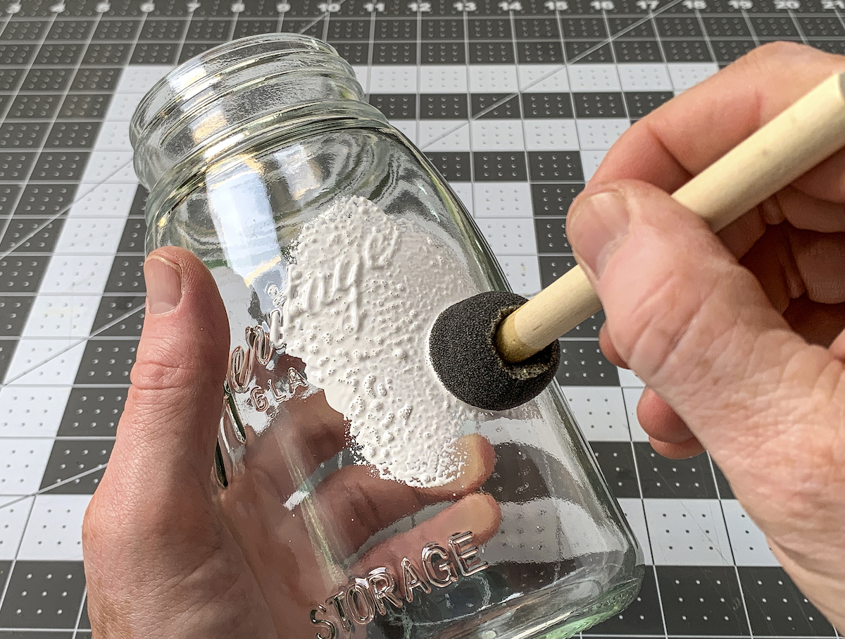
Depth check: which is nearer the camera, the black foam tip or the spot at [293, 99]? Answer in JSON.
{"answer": "black foam tip"}

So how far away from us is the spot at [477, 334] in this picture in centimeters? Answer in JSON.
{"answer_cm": 20.3}

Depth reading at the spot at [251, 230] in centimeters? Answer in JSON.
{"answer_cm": 22.3}

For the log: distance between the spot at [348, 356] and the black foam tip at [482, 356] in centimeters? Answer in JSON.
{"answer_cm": 3.3}

